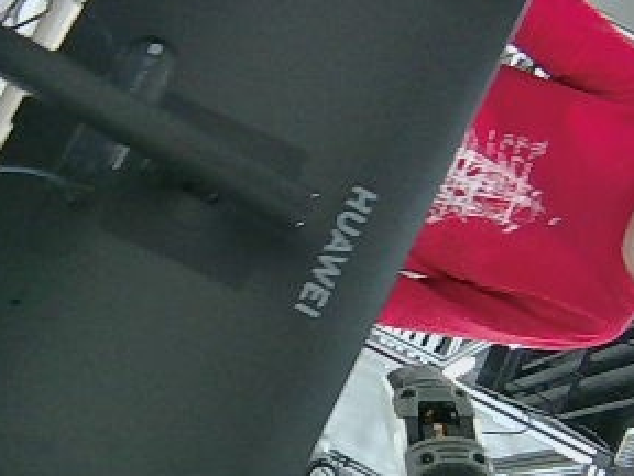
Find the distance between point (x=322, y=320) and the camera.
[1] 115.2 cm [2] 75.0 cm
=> 2
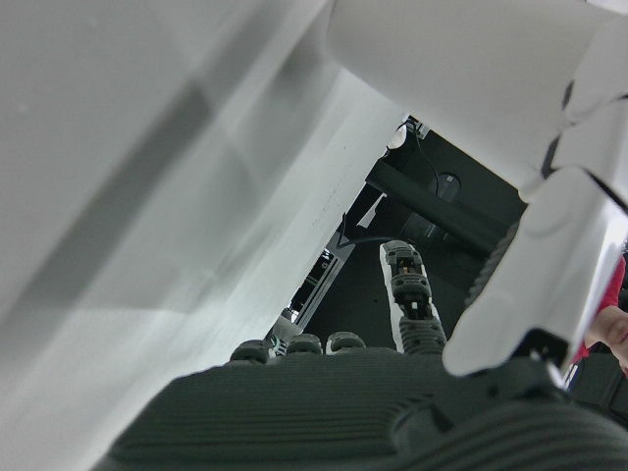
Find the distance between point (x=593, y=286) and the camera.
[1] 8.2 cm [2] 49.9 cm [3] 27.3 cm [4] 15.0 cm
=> 1
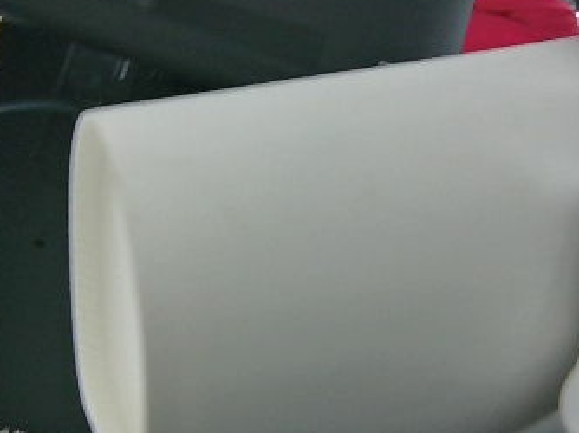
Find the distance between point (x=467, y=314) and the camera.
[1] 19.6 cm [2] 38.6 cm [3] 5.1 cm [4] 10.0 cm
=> 4
